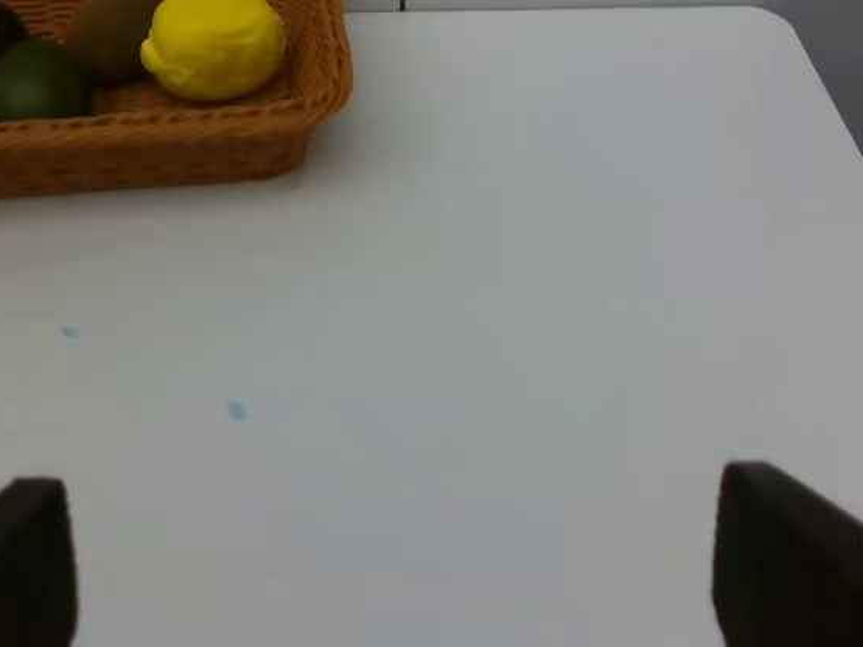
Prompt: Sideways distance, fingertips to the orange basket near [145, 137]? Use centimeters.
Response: left by 11.5

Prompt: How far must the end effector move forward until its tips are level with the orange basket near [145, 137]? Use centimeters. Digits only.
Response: 37.4

